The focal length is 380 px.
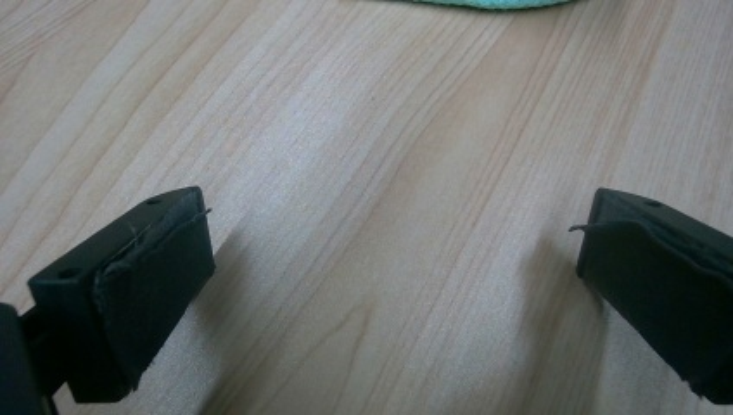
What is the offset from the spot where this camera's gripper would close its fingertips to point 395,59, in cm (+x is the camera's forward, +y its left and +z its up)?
(1.0, 0.1, 5.0)

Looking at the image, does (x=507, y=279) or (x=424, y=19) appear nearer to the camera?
(x=507, y=279)

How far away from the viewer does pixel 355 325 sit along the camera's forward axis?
90 millimetres

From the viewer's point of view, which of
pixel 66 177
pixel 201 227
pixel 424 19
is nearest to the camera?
pixel 201 227

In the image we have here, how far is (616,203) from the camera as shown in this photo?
0.074 meters

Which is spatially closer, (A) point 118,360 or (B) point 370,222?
(A) point 118,360

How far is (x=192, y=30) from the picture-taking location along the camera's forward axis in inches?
5.01

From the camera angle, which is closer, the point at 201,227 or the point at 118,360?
the point at 118,360

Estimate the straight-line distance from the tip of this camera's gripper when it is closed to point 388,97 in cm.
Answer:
3.6

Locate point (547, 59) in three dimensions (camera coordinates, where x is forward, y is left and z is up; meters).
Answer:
(0.122, -0.059, 0.049)

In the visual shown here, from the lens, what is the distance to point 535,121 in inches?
4.45

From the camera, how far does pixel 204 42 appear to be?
125 millimetres

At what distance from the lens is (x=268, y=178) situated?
0.105 metres

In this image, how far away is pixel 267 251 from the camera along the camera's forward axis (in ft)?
0.318

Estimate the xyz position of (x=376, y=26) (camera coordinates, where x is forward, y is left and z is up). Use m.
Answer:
(0.128, -0.003, 0.062)

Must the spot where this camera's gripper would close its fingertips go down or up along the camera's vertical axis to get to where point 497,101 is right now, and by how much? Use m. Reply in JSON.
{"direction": "up", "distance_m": 0.035}

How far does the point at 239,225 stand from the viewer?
0.327 feet

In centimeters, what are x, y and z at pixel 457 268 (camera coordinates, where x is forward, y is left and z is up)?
(9.6, -2.3, -1.6)

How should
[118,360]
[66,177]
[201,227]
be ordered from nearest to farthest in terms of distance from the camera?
[118,360] < [201,227] < [66,177]

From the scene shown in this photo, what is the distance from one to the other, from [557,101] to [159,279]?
11.7cm

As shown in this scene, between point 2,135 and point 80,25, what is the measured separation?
0.046 meters

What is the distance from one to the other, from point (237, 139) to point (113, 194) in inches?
1.45

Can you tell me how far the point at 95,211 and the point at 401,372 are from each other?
9.1cm

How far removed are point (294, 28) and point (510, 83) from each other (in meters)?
0.074

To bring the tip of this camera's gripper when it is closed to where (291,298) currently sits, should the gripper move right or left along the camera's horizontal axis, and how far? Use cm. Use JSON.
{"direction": "left", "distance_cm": 2.8}

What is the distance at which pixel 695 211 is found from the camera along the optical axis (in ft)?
0.335

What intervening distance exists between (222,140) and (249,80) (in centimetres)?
2.3
